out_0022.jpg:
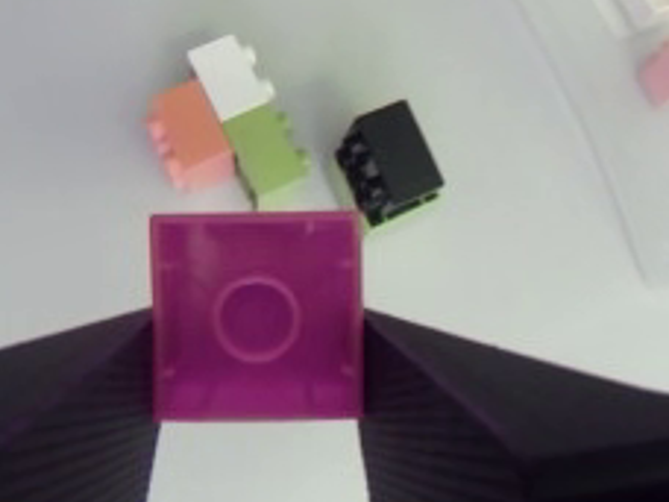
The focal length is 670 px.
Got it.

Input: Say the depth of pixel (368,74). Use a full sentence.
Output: Pixel (368,74) has a depth from the camera of 27.8 centimeters.
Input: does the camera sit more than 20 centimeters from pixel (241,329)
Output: No
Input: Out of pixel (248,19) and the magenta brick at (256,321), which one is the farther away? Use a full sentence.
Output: Of pixel (248,19) and the magenta brick at (256,321), the more remote from the camera is pixel (248,19).
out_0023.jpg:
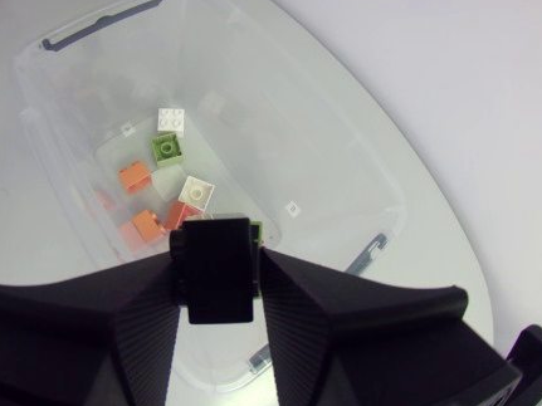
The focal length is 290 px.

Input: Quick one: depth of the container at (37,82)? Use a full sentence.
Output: Relative to the camera, the container at (37,82) sits at a depth of 15.1 centimeters.
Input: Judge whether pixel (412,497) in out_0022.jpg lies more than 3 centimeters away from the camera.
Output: Yes
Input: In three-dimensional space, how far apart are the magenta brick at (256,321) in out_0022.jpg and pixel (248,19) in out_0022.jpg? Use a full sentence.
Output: Going straight from the magenta brick at (256,321) in out_0022.jpg to pixel (248,19) in out_0022.jpg covers 21.3 centimeters.
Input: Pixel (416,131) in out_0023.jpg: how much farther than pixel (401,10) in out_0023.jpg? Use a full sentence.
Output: The distance from the camera to pixel (416,131) in out_0023.jpg minus the distance to pixel (401,10) in out_0023.jpg comes out to 13.0 centimeters.
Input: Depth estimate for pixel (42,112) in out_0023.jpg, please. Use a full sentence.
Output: The camera is separated from pixel (42,112) in out_0023.jpg by 13.4 centimeters.
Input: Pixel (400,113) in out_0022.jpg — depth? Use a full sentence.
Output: The camera sees pixel (400,113) in out_0022.jpg at a depth of 21.6 centimeters.
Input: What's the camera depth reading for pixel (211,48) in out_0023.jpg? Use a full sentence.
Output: Pixel (211,48) in out_0023.jpg sits 23.7 centimeters from the camera.
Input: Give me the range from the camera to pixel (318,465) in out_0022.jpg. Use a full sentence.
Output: Relative to the camera, pixel (318,465) in out_0022.jpg sits at a depth of 24.2 centimeters.
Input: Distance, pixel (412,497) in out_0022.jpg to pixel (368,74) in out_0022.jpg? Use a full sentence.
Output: Pixel (412,497) in out_0022.jpg and pixel (368,74) in out_0022.jpg sit about 22.8 centimeters from each other.
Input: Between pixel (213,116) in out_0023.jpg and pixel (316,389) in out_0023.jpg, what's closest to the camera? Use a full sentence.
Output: Between pixel (213,116) in out_0023.jpg and pixel (316,389) in out_0023.jpg, the lens is nearest to pixel (316,389) in out_0023.jpg.
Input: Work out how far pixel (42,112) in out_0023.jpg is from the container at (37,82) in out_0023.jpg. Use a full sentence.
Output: Between pixel (42,112) in out_0023.jpg and the container at (37,82) in out_0023.jpg, the distance is 4.9 centimeters.
